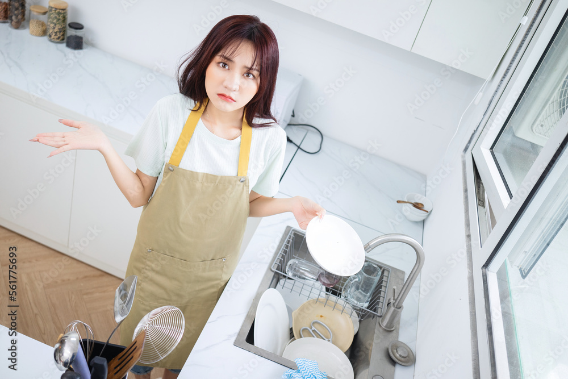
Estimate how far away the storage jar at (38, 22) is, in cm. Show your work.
Opposite edges: (39, 5), (37, 36)
Physical span across the view ≈ 15.4 cm
Span in the image = √((39 - 37)² + (36 - 5)²) = 31 px
Focal length ≈ 430 px
Distance from the camera = focal length · physical span / span in the image = 430 · 15.4 / 31 = 213.6 cm
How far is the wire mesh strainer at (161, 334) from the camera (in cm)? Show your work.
Opposite edges: (159, 307), (158, 361)
Physical span across the view ≈ 12.3 cm
Span in the image = √((159 - 158)² + (361 - 307)²) = 54 px
Distance from the camera = focal length · physical span / span in the image = 430 · 12.3 / 54 = 97.9 cm
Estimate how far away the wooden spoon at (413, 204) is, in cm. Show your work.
Opposite edges: (396, 200), (428, 211)
Physical span across the view ≈ 13.8 cm
Span in the image = √((428 - 396)² + (211 - 200)²) = 34 px
Distance from the camera = focal length · physical span / span in the image = 430 · 13.8 / 34 = 174.5 cm
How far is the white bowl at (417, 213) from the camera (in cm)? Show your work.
Opposite edges: (401, 207), (432, 207)
Physical span across the view ≈ 12.8 cm
Span in the image = 432 - 401 = 31 px
Distance from the camera = focal length · physical span / span in the image = 430 · 12.8 / 31 = 177.5 cm
